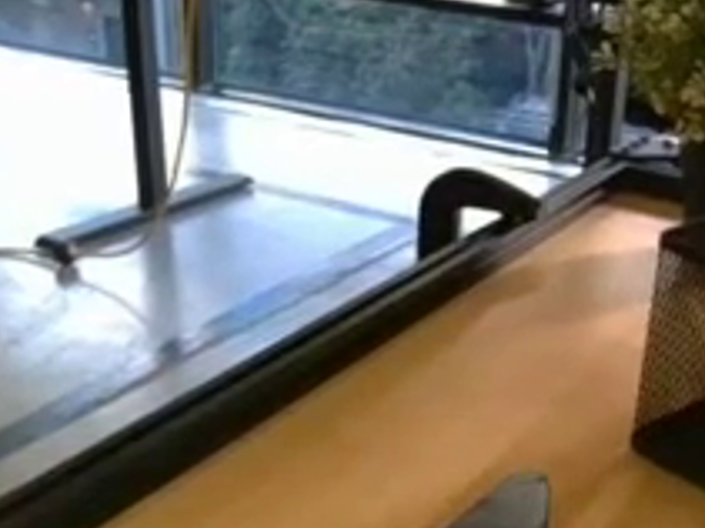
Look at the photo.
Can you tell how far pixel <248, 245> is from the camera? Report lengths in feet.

9.7 feet

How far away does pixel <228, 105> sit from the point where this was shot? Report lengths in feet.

13.5 feet

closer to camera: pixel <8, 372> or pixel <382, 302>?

pixel <382, 302>

